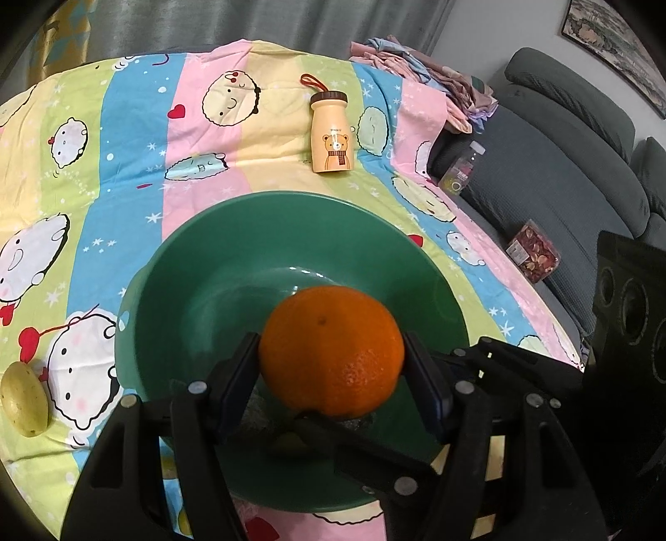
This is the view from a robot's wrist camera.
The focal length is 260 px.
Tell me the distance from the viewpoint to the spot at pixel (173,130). approx. 27.5 centimeters
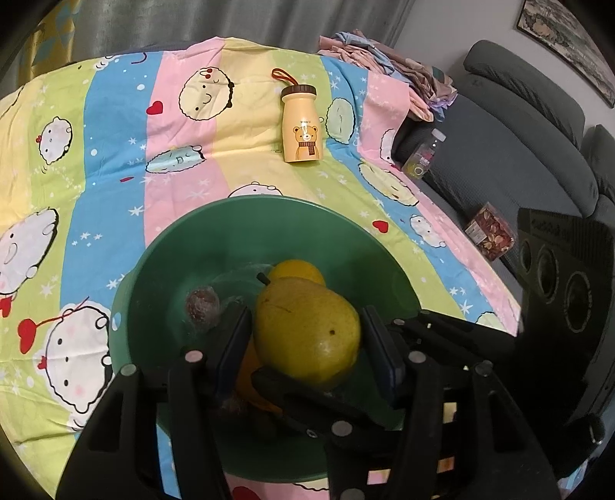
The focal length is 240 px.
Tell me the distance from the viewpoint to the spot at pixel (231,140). approx. 36.5 centimeters
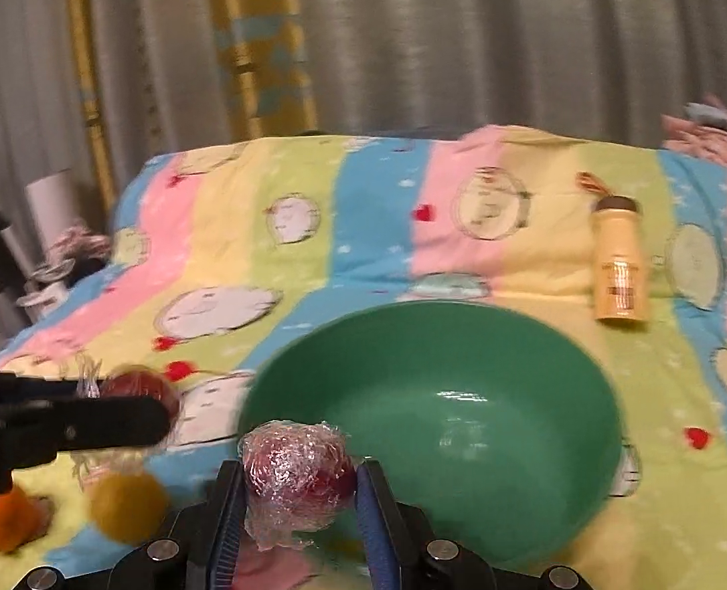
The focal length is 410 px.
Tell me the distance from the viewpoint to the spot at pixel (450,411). approx. 28.8 centimeters
